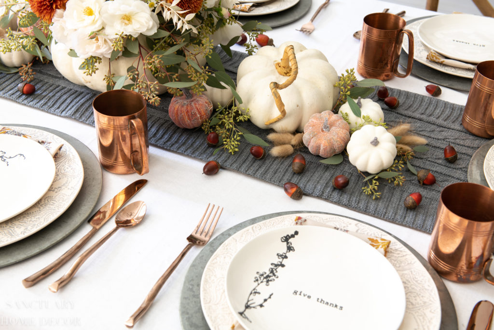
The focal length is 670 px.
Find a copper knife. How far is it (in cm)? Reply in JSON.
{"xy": [95, 224], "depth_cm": 89.1}
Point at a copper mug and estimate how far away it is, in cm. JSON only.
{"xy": [122, 131], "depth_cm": 94.1}
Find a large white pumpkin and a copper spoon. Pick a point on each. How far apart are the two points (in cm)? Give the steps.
Large white pumpkin: at (293, 96), depth ≈ 102.6 cm
Copper spoon: at (121, 222), depth ≈ 89.7 cm
Offset in the image plane ≈ 29.9 cm
Depth offset = 102.6 - 89.7 = 12.9 cm
Total distance = √(offset in the image plane² + depth offset²) = √(29.9² + 12.9²) = 32.6 cm
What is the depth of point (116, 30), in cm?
95.3
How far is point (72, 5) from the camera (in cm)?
94.9
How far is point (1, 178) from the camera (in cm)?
91.4
